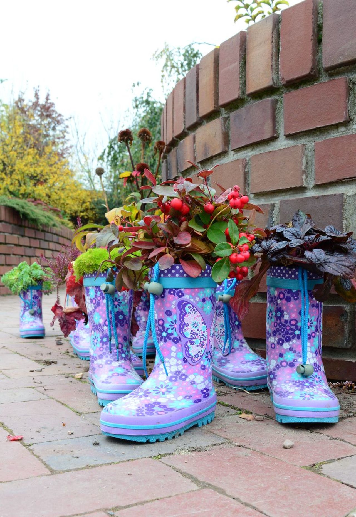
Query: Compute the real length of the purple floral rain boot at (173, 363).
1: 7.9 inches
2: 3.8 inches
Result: 1
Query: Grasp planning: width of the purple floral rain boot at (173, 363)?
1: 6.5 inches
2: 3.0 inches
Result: 2
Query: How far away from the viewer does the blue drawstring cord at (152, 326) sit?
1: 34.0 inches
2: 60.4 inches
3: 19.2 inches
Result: 1
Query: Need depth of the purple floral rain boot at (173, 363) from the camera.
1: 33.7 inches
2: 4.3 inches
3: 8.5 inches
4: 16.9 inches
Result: 1
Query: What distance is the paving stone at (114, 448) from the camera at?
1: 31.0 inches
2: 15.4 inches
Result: 1
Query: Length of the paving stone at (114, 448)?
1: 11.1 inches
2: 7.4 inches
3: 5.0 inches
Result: 2
